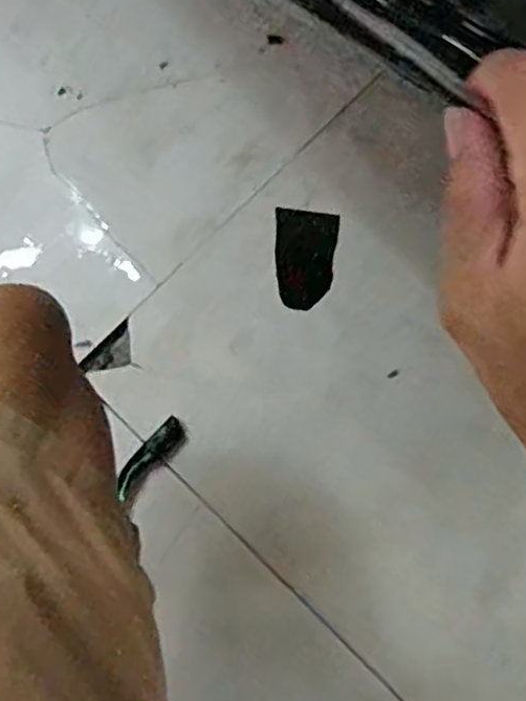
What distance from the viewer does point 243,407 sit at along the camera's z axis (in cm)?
70.1

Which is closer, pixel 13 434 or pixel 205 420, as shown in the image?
pixel 13 434

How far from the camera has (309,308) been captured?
0.728 m

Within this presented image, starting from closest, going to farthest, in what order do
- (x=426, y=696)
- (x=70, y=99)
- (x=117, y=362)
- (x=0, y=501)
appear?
(x=0, y=501) → (x=426, y=696) → (x=117, y=362) → (x=70, y=99)

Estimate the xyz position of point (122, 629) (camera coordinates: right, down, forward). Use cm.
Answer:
(-7.5, 14.7, 41.9)

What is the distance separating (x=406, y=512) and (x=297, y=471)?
106 millimetres

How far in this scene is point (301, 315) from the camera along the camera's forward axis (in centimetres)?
72.5

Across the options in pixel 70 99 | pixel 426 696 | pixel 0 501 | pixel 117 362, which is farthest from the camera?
pixel 70 99

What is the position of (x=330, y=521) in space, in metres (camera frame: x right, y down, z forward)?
(0.063, 0.150, 0.681)

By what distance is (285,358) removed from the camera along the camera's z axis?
2.339 feet

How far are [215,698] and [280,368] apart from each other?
0.930 ft

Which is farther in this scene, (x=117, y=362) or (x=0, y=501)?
(x=117, y=362)

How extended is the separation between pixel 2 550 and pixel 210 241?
1.401 feet

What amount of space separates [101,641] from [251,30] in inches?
25.79

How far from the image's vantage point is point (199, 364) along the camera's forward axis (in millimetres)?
717

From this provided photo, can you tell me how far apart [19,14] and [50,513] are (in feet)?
2.152

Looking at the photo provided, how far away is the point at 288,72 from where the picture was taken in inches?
30.92

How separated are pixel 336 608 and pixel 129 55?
24.26 inches

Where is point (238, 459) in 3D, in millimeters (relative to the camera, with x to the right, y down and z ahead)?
(-21, 96, 689)

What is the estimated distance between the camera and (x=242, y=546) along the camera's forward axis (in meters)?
0.674

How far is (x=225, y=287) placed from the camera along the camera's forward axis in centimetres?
73.6

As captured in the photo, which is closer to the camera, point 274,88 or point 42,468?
point 42,468

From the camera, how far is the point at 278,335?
720 millimetres
